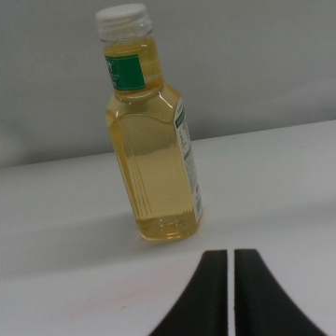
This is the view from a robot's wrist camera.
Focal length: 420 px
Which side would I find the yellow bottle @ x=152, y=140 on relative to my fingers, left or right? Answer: Going by the photo, left.
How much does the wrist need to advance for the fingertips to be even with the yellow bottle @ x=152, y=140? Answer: 0.216m ahead.
